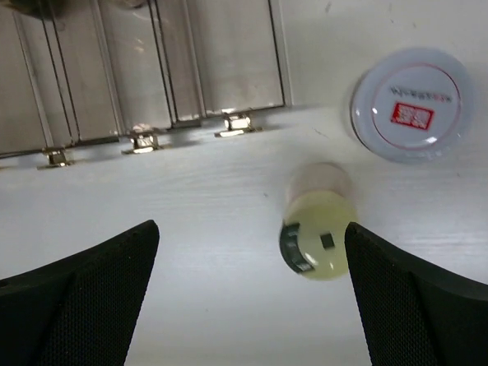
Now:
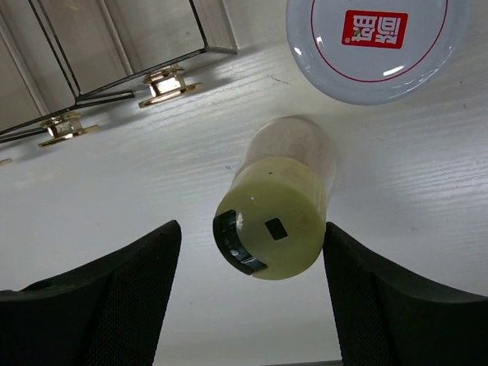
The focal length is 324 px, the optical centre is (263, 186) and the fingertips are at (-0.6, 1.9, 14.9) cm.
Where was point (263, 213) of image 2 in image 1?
[320, 228]
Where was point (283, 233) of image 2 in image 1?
[332, 245]
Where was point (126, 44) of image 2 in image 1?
[203, 85]
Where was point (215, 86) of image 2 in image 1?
[269, 129]
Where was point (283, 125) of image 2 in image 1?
[321, 168]
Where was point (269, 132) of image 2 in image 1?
[309, 172]
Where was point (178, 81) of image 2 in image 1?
[249, 122]
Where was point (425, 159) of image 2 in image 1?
[424, 212]
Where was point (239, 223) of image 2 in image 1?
[300, 233]
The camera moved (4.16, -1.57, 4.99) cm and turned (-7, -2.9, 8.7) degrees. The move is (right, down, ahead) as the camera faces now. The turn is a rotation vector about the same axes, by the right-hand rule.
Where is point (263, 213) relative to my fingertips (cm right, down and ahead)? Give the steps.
Match in image 1: (320, 228)
Lens distortion: small
With the camera's turn undone = (320, 228) rotated by (7, 2.9, -8.7) degrees = (339, 178)
Shift in x = 339 - 263 = 76 px
Pixels from centre = 339 - 263 = 76 px
Depth = (focal length * move right - pixels from centre * move ahead) / shift = (324 * 4.16 - 76 * 4.99) / 76 = (1347.84 - 379.24) / 76 = 968.6 / 76 = 12.7 cm
Right of the camera = (x - centre x) * depth / focal length = (263 - 263) * 12.7 / 324 = 0.0 cm
Down from the camera = (y - centre y) * depth / focal length = (213 - 186) * 12.7 / 324 = 1.1 cm
Offset = (right, down, depth) - fingertips = (0.0, 1.1, 12.7) - (-0.6, 1.9, 14.9) = (0.6, -0.8, -2.2) cm
Is that point where the fingertips would close? no
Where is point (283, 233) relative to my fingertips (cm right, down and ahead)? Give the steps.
Match in image 1: (332, 245)
Lens distortion: small
With the camera's turn undone = (332, 245) rotated by (7, 2.9, -8.7) degrees = (353, 193)
Shift in x = 353 - 283 = 70 px
Pixels from centre = 353 - 263 = 90 px
Depth = (focal length * move right - pixels from centre * move ahead) / shift = (324 * 4.16 - 90 * 4.99) / 70 = (1347.84 - 449.1) / 70 = 898.74 / 70 = 12.8 cm
Right of the camera = (x - centre x) * depth / focal length = (283 - 263) * 12.8 / 324 = 0.8 cm
Down from the camera = (y - centre y) * depth / focal length = (233 - 186) * 12.8 / 324 = 1.9 cm
Offset = (right, down, depth) - fingertips = (0.8, 1.9, 12.8) - (-0.6, 1.9, 14.9) = (1.4, 0.0, -2.1) cm
Is that point where the fingertips would close? maybe
